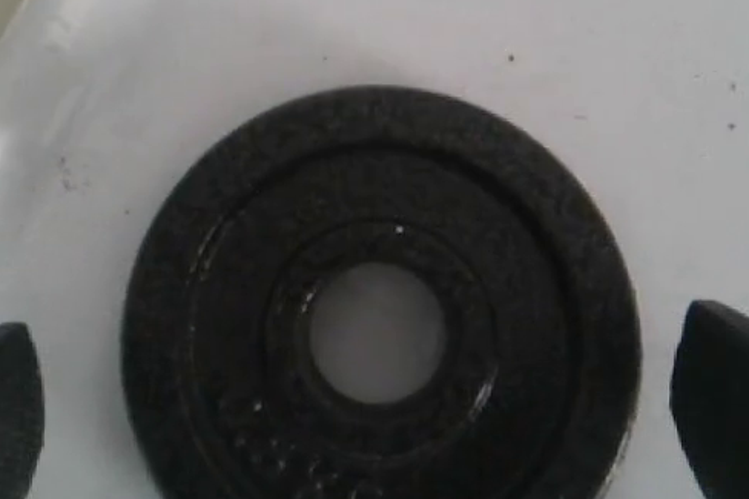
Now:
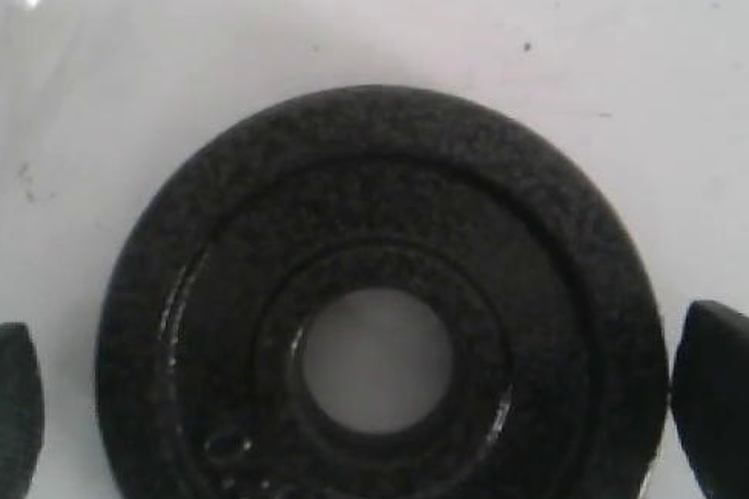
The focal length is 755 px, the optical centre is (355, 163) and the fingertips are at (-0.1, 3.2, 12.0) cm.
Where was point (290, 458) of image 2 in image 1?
[297, 416]
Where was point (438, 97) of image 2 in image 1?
[432, 95]
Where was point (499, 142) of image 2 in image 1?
[486, 133]
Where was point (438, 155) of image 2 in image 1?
[432, 145]
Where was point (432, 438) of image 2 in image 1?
[426, 400]
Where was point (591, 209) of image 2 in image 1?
[567, 192]
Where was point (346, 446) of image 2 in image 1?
[348, 407]
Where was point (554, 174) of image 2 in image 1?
[535, 161]
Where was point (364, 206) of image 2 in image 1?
[366, 189]
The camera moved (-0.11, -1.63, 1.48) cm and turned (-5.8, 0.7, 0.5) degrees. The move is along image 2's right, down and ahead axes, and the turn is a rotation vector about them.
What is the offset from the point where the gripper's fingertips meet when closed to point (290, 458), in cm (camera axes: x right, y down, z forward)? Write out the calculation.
Match in image 1: (297, 416)
Lens distortion: small
Without the rotation = (297, 416) rotated by (5.8, -0.7, -0.5) degrees = (291, 334)
Disparity in y = 334 - 458 = -124 px
Pixels from centre = 334 - 163 = 171 px
Depth = (focal length * move down - pixels from centre * move ahead) / disparity = (755 * (-1.63) - 171 * 1.48) / (-124) = (-1230.65 - 253.08) / (-124) = -1483.73 / (-124) = 12.0 cm
Right of the camera = (x - centre x) * depth / focal length = (290 - 355) * 12.0 / 755 = -1.0 cm
Down from the camera = (y - centre y) * depth / focal length = (458 - 163) * 12.0 / 755 = 4.7 cm
From the fingertips = (right, down, depth) - fingertips = (-1.0, 4.7, 12.0) - (-0.1, 3.2, 12.0) = (-0.9, 1.5, 0.0) cm
Is that point where the fingertips would close? maybe
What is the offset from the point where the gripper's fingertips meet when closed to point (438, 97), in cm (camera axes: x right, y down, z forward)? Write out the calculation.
Match in image 1: (432, 95)
Lens distortion: small
Without the rotation = (432, 95) rotated by (5.8, -0.7, -0.5) degrees = (423, 16)
Disparity in y = 16 - 97 = -81 px
Pixels from centre = 16 - 163 = -147 px
Depth = (focal length * move down - pixels from centre * move ahead) / disparity = (755 * (-1.63) - (-147) * 1.48) / (-81) = (-1230.65 - (-217.56)) / (-81) = -1013.09 / (-81) = 12.5 cm
Right of the camera = (x - centre x) * depth / focal length = (438 - 355) * 12.5 / 755 = 1.4 cm
Down from the camera = (y - centre y) * depth / focal length = (97 - 163) * 12.5 / 755 = -1.1 cm
From the fingertips = (right, down, depth) - fingertips = (1.4, -1.1, 12.5) - (-0.1, 3.2, 12.0) = (1.5, -4.3, 0.5) cm
Is that point where the fingertips would close? no
